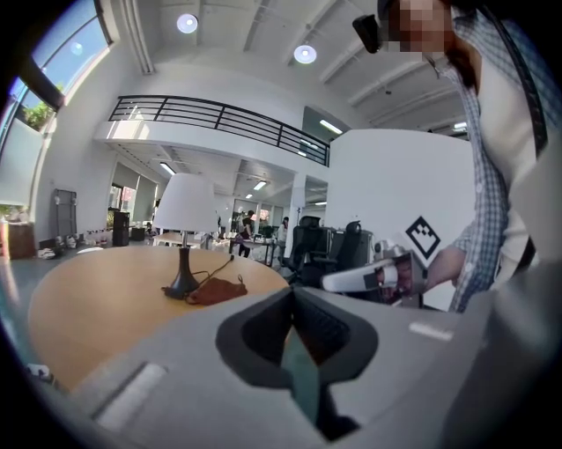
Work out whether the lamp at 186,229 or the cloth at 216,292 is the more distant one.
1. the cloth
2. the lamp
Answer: 1
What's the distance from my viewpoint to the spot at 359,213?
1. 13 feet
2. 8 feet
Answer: 2
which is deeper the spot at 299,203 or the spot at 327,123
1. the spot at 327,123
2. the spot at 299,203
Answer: 1
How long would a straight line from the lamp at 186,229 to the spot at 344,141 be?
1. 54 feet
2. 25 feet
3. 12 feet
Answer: 3
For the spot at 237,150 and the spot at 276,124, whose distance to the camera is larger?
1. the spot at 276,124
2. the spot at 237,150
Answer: 1
